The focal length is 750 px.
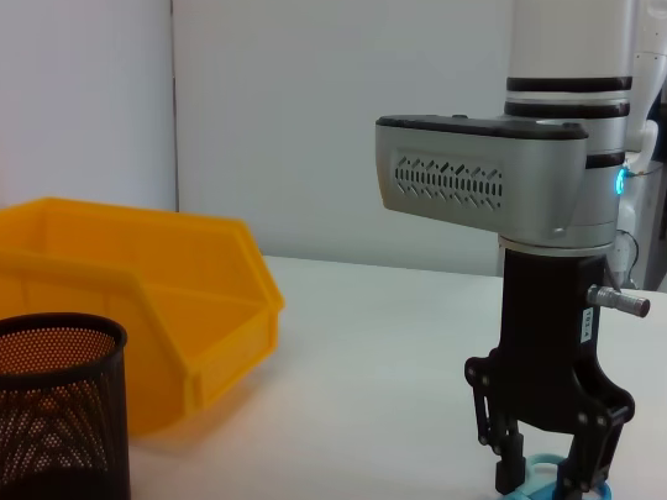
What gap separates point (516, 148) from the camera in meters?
0.312

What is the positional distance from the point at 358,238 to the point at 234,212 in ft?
0.514

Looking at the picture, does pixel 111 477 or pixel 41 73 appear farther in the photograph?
pixel 41 73

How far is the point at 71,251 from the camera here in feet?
1.997

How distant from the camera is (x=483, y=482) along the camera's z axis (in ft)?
1.498

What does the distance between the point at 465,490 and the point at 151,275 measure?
0.955ft

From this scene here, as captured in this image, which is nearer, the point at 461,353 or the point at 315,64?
the point at 461,353

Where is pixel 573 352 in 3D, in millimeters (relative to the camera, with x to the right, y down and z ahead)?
(113, 48, 355)

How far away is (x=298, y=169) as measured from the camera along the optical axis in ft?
2.926

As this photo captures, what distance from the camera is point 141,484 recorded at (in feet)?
1.448

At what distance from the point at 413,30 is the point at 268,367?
42.2cm

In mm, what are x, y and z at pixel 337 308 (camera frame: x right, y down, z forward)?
(4, 57, 741)

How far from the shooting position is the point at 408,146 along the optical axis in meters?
0.355

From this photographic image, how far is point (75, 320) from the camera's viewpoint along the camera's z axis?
413mm

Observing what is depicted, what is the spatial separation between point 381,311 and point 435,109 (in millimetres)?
250

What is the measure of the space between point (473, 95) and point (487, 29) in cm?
6.9

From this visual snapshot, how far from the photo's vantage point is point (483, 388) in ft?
1.317

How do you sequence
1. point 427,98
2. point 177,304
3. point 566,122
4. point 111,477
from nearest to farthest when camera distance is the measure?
point 566,122, point 111,477, point 177,304, point 427,98

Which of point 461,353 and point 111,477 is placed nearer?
point 111,477

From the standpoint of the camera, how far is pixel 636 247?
1.880 metres

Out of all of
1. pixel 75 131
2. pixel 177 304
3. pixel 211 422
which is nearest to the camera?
pixel 211 422

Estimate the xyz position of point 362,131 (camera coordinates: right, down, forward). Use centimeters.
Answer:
(3.3, -13.6, 86.5)

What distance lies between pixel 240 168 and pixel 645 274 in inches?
56.20
